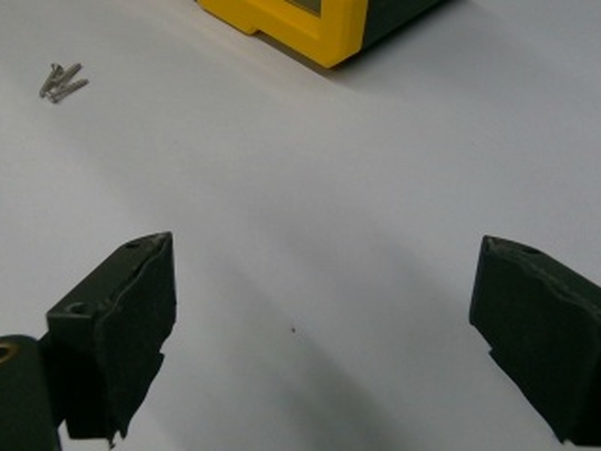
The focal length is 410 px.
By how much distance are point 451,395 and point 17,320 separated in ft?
0.532

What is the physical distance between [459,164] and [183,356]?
0.484ft

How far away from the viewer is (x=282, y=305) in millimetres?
156

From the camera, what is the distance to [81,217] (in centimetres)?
18.1

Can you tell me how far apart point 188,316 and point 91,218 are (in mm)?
69

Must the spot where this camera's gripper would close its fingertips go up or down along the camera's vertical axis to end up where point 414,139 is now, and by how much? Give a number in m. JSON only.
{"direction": "up", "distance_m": 0.049}

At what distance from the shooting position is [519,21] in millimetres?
262

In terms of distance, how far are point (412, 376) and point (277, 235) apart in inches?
2.96

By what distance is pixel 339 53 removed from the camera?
0.214 meters

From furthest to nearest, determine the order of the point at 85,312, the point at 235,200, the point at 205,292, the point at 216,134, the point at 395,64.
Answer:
the point at 395,64
the point at 216,134
the point at 235,200
the point at 205,292
the point at 85,312

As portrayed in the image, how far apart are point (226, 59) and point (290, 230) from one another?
13.0 centimetres

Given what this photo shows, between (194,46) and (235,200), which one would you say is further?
(194,46)

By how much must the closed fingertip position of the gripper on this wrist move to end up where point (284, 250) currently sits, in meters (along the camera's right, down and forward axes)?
(-0.011, 0.004, 0.057)

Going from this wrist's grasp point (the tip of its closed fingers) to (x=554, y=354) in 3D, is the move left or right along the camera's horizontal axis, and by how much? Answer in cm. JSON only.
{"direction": "right", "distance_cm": 4.0}

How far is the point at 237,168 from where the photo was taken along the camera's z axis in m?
0.195

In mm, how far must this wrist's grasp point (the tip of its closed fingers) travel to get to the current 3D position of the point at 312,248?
58

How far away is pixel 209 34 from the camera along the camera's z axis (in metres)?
0.259

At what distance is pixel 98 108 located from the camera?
0.730ft

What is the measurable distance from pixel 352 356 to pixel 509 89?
0.173 m

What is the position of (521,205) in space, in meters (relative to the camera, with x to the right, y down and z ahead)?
(0.096, -0.009, 0.181)

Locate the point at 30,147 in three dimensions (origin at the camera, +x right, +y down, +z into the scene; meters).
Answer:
(-0.141, -0.041, 0.206)

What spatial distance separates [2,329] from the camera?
0.151m

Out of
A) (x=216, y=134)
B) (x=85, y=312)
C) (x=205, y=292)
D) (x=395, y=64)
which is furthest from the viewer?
(x=395, y=64)

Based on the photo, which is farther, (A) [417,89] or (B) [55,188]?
(A) [417,89]

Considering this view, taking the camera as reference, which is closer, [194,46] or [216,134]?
[216,134]

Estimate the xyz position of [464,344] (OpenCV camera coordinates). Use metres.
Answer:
(0.058, 0.042, 0.147)

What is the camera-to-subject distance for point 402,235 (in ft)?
0.568
